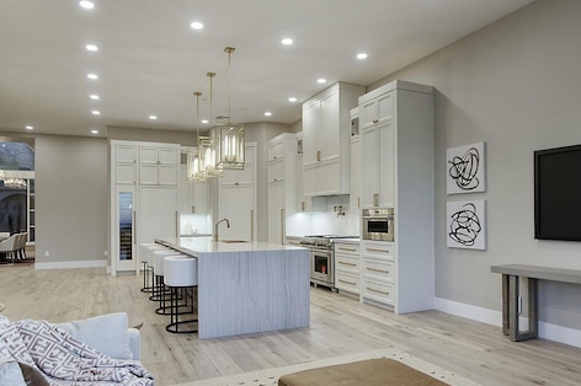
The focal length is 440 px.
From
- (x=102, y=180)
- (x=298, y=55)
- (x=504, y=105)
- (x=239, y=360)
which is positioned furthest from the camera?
(x=102, y=180)

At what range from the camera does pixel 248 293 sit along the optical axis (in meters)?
4.43

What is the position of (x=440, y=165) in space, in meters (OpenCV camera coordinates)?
(1.85, -0.34, 5.38)

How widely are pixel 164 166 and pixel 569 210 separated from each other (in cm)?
805

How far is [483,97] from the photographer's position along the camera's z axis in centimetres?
480

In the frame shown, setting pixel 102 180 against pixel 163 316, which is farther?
pixel 102 180

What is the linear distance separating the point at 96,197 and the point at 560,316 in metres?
10.4

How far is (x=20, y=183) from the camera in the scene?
13.5 m

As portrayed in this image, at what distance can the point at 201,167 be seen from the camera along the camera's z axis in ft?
21.2

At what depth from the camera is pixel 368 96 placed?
19.4ft

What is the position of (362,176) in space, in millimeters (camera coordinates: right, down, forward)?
(991, -223, 6006)

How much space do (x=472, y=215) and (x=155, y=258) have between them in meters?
3.71

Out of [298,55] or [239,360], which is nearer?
[239,360]

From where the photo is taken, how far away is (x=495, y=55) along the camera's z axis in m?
4.67

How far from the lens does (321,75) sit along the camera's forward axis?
657 cm

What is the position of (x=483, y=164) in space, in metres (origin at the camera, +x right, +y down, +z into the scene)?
(2.11, -0.31, 4.71)

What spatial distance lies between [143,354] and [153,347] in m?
0.21

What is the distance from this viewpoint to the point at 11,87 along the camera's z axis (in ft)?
24.0

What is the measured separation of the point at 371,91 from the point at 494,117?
215 cm

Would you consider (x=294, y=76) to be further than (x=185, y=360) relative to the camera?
Yes

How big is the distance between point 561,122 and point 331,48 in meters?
2.76

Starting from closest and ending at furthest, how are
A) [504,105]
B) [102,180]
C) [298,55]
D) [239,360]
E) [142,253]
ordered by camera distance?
[239,360], [504,105], [298,55], [142,253], [102,180]

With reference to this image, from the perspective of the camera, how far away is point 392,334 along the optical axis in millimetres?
4231
